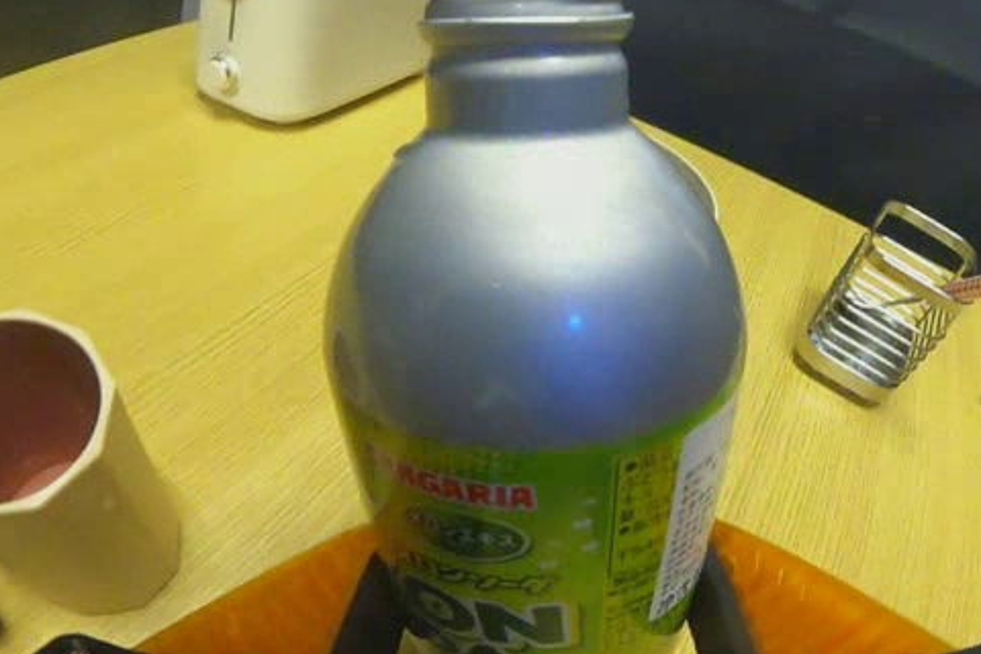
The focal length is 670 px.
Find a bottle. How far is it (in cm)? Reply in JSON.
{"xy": [532, 289], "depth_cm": 7.6}
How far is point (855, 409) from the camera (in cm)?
36.3
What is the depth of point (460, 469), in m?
0.081
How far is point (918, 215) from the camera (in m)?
0.382
